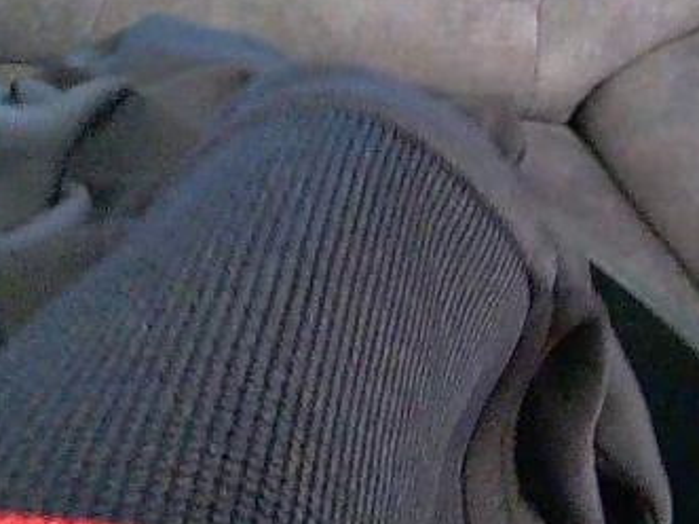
[INFO] distance camera to the surface at (636, 51) (metres): 0.959
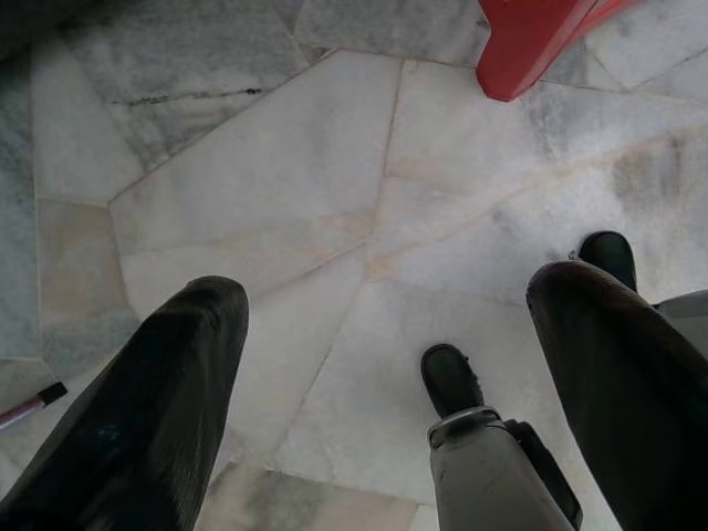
[INFO] distance camera to the surface at (343, 238) (metres): 0.640
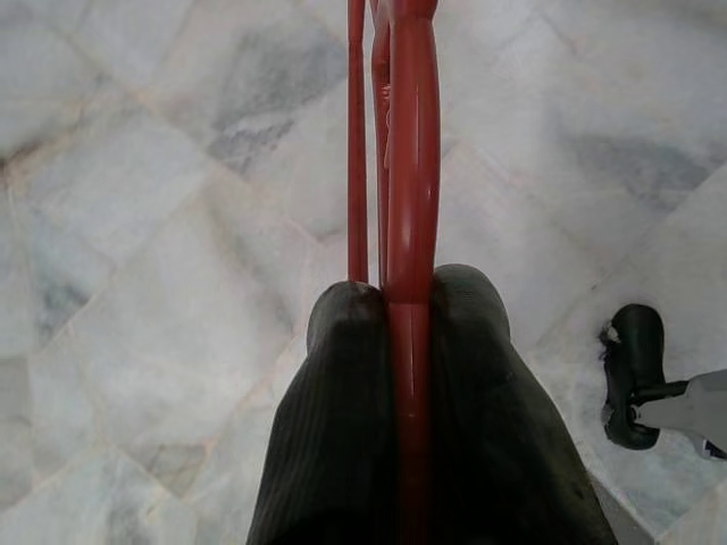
[INFO] distance camera to the surface at (495, 51) (metres): 0.620
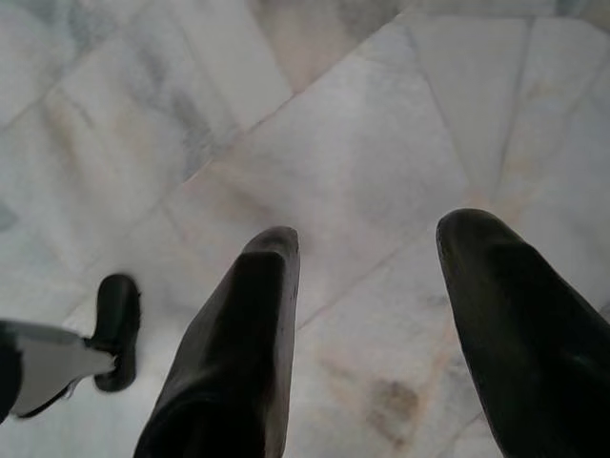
[INFO] distance camera to the surface at (359, 18) (metres): 0.658
